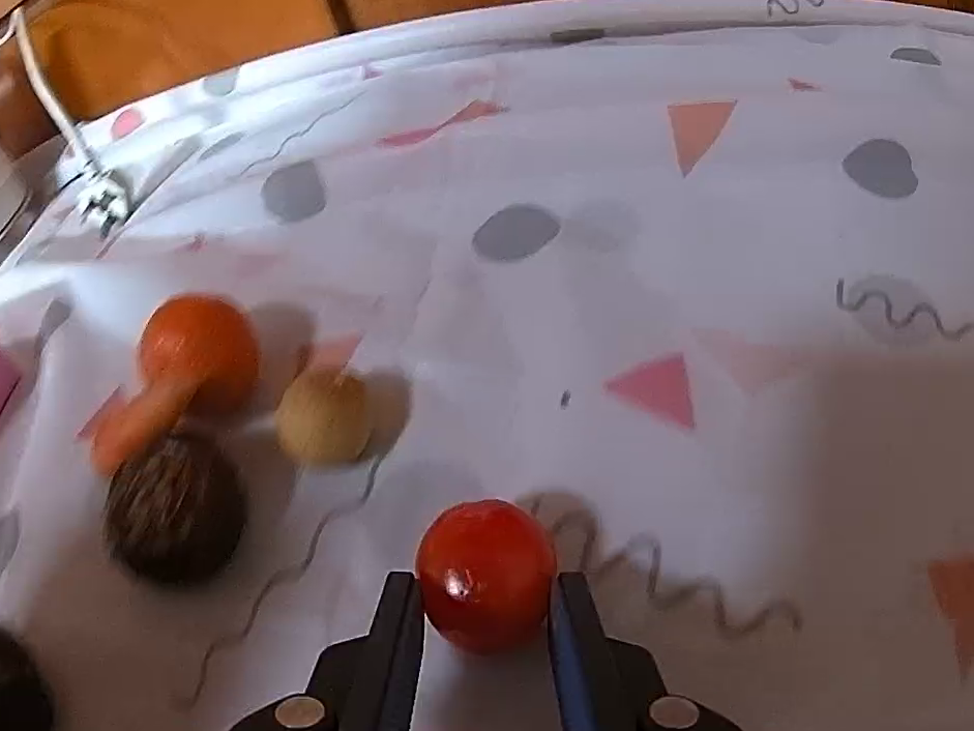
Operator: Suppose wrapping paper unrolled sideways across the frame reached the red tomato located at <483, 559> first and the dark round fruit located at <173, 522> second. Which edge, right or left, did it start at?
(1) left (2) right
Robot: (2) right
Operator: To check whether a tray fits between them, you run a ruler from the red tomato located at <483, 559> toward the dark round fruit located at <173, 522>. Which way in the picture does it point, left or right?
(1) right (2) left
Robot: (2) left
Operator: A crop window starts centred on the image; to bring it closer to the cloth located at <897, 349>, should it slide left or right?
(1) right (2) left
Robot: (1) right
